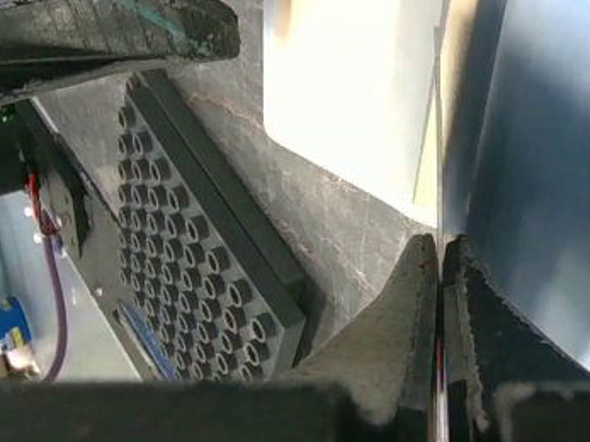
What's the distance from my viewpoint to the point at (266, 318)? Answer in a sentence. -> The point at (266, 318) sits about 264 mm away.
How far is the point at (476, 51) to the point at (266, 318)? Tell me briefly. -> Roughly 143 mm in a straight line.
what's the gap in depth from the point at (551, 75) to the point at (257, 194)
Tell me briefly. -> 162 mm farther.
